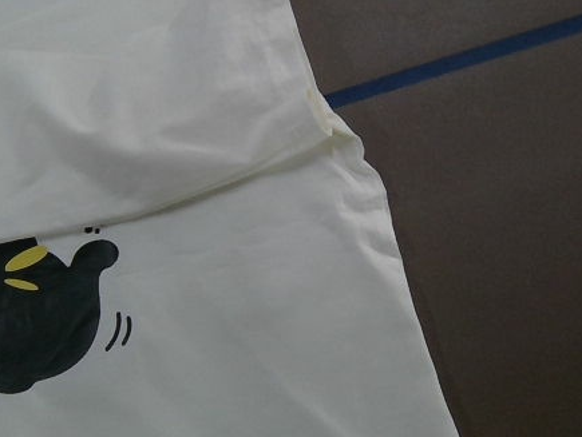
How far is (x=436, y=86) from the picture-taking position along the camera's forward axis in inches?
13.51

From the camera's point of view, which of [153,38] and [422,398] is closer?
[422,398]

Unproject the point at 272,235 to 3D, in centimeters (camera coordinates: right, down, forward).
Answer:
(-1.0, 0.9, 33.2)

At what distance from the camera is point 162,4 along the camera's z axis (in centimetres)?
39.7

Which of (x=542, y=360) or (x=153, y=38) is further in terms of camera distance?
(x=153, y=38)

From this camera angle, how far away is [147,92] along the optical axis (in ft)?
1.243

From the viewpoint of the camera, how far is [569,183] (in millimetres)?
312

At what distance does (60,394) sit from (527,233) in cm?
25.8

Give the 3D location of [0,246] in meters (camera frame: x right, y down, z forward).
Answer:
(-0.174, 0.017, 0.366)

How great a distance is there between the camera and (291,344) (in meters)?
0.311

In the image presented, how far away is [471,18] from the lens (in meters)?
0.352

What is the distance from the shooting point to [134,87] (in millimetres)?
382

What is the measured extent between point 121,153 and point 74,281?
0.080 metres

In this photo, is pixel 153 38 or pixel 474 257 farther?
pixel 153 38

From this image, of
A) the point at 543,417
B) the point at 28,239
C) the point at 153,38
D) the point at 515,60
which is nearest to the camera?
the point at 543,417

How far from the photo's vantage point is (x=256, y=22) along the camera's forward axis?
0.376 m

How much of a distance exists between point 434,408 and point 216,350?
0.367 ft

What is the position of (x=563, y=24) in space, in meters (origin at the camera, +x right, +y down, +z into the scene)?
(0.145, -0.103, 0.340)

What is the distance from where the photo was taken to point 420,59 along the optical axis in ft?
1.150

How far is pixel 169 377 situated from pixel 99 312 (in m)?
0.056

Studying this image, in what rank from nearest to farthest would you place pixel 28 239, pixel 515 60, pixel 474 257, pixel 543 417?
pixel 543 417
pixel 474 257
pixel 515 60
pixel 28 239

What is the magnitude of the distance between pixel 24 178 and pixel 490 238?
27.2 centimetres

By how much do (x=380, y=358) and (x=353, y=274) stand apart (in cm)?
4.5
